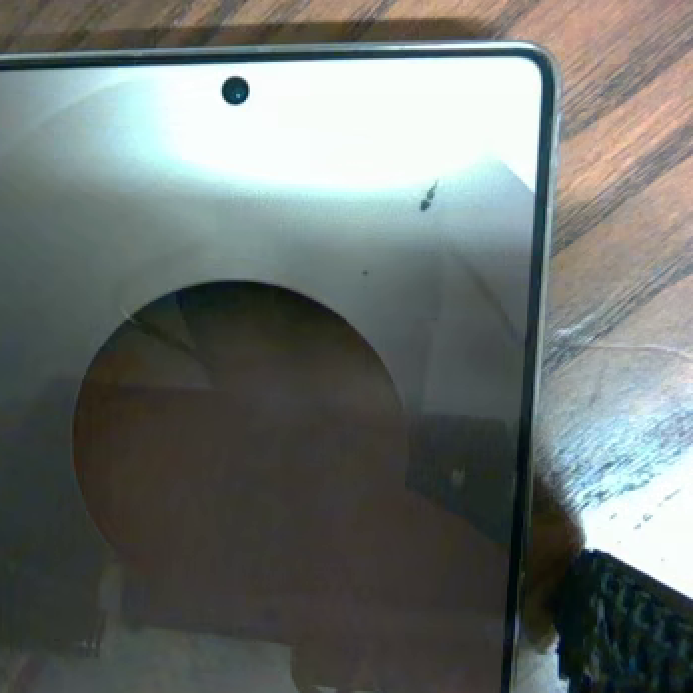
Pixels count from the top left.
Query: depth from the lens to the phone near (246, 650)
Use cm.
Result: 9.4 cm
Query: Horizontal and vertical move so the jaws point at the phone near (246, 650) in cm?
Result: right: 0.0 cm and down: 0.7 cm
